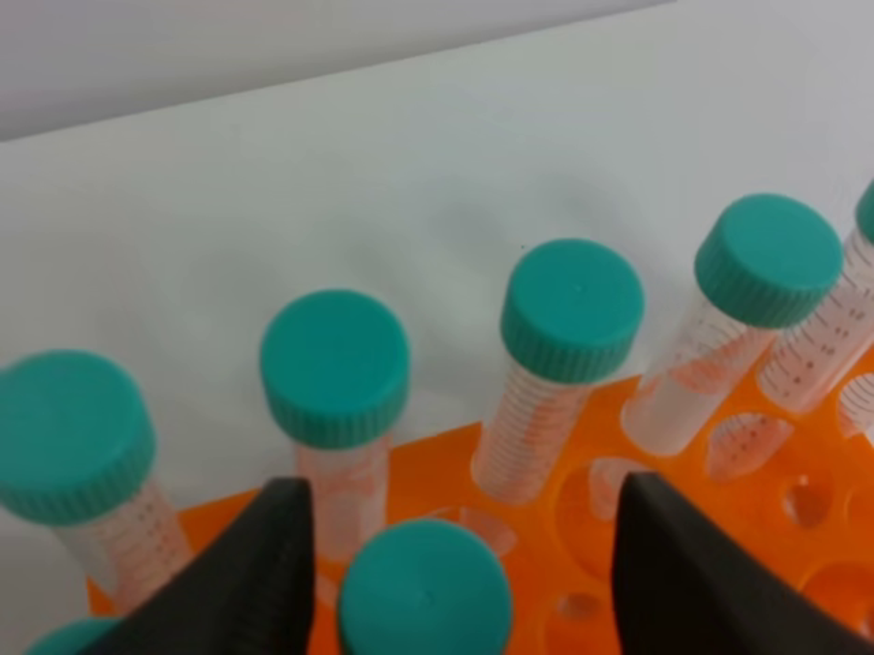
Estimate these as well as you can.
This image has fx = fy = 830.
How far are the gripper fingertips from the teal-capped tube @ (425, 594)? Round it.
3 centimeters.

